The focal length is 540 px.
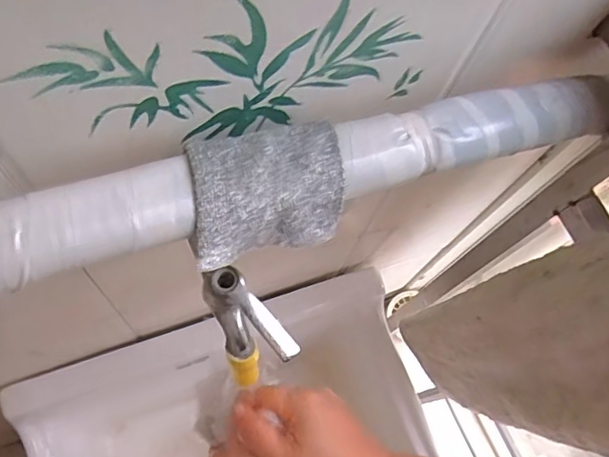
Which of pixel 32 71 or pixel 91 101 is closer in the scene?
pixel 32 71

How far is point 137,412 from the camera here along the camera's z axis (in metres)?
0.93

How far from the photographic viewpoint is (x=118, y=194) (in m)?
0.26

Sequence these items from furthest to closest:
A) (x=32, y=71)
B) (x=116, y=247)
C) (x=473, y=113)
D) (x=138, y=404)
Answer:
(x=138, y=404) > (x=473, y=113) > (x=116, y=247) > (x=32, y=71)

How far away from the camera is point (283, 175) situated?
0.30 m

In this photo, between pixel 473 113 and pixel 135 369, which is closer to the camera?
pixel 473 113

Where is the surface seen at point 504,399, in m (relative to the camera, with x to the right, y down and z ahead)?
(0.234, 0.201, 0.655)

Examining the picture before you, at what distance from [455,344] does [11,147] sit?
569 mm

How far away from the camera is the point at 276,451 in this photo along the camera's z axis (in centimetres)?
38.2

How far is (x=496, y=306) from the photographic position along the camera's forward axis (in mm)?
584

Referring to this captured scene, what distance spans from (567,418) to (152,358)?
2.152 ft

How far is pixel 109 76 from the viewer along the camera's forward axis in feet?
0.83

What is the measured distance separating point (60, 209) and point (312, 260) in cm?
55.3

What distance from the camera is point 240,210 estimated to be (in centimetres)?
28.9

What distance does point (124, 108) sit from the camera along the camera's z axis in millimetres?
285

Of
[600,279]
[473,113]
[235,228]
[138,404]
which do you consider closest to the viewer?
[235,228]

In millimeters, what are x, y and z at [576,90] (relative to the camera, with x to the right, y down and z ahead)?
(191, -98, 402)

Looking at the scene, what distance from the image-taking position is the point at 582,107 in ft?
1.31

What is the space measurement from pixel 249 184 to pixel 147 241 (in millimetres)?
61

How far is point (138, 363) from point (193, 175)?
0.74m

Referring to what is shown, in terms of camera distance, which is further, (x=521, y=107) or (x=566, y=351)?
(x=566, y=351)

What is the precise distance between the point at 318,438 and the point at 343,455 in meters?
0.02

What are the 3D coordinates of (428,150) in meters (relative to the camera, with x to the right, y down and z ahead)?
(0.075, -0.047, 0.339)
